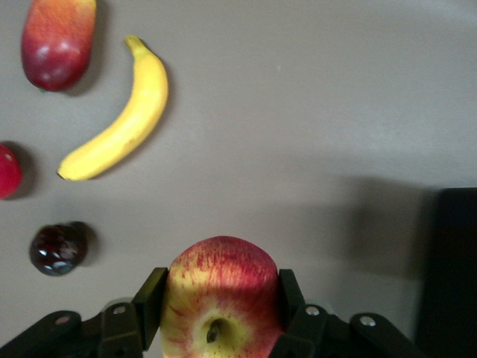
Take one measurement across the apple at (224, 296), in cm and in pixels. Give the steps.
Real span ~ 5.6 cm
Edges: (163, 296), (278, 296)
Apparent span = 278 - 163 = 115 px
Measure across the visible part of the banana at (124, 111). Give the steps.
Real span ~ 16.3 cm
Edges: (91, 177), (154, 55)
Apparent span = sqrt((154 - 91)**2 + (177 - 55)**2) = 137 px
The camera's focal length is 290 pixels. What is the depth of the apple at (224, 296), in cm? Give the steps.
Depth = focal length * real span / apparent span = 290 * 5.6 / 115 = 14.1 cm
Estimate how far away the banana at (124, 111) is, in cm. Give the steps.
Depth = focal length * real span / apparent span = 290 * 16.3 / 137 = 34.5 cm
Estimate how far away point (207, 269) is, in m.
0.14
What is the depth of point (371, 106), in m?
0.37
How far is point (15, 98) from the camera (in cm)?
35.4
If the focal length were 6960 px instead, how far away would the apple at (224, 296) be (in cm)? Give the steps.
Depth = focal length * real span / apparent span = 6960 * 5.6 / 115 = 338.9 cm
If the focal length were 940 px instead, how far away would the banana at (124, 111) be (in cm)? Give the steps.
Depth = focal length * real span / apparent span = 940 * 16.3 / 137 = 111.8 cm
